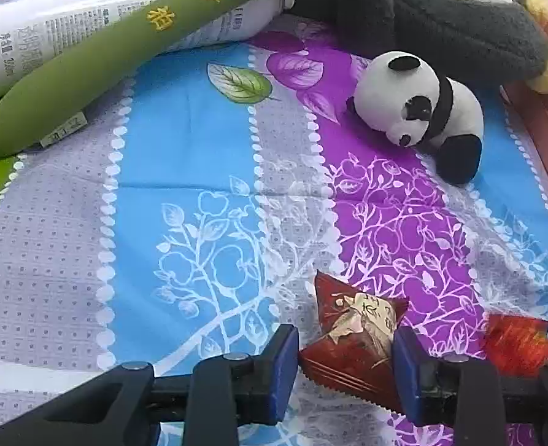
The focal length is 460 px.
Q1. How far is the point at column 101, row 28 from me, looking through this camera (mm)? Digits only.
A1. 246

Q2. Say how far the dark red printed snack packet at column 356, row 338 is from the point at column 101, row 28. In mm, please. Digits only.
A2. 227

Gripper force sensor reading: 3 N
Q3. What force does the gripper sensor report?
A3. 3 N

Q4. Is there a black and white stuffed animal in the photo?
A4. Yes, there is a black and white stuffed animal.

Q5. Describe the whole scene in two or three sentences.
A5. A dark gripper reaches over patterned fabric with blue, purple and grey stripes, with a dark reddish-brown packet between its fingers. A black and white panda plush lies at the upper right, and a long green object and a white printed item are at the upper left. Part of another red item shows at the right edge.

Q6. How far is the dark red printed snack packet at column 356, row 338 from where the picture was taken (mm)? Digits only.
A6. 142

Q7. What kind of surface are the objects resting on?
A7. Patterned, striped fabric

